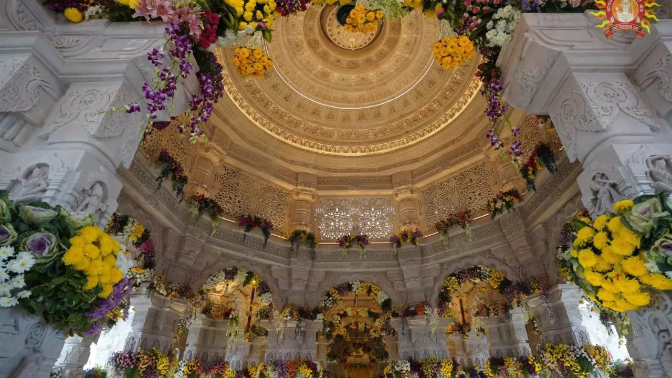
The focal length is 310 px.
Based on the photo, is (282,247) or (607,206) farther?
(282,247)

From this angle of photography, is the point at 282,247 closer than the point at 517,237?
No

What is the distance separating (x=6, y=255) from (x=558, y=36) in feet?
13.7

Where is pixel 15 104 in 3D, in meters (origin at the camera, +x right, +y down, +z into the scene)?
(-2.26, -0.60, 2.19)

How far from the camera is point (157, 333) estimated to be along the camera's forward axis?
6008 millimetres

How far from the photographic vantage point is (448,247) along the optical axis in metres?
7.76

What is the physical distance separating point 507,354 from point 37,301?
442 inches

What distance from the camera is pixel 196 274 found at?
22.8 ft

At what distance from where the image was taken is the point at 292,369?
23.0 feet

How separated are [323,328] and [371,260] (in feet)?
7.36

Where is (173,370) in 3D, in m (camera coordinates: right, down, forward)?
(-3.37, 3.76, 6.43)

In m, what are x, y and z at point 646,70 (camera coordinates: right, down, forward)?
(2.55, -0.98, 2.55)

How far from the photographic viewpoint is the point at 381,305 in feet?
27.3

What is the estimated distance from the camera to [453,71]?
8367 millimetres

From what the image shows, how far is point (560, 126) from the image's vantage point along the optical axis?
280 centimetres

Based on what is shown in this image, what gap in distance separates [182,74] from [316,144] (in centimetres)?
720

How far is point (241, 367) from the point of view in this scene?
9.28m

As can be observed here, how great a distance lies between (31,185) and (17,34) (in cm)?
122

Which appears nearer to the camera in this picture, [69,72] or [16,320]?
[16,320]

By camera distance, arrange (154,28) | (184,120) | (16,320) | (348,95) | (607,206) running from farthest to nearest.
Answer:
(348,95) > (184,120) > (154,28) > (607,206) > (16,320)

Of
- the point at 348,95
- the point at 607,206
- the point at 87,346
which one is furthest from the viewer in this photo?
the point at 348,95

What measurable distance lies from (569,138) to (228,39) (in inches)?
126

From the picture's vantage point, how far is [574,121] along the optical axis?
2605mm
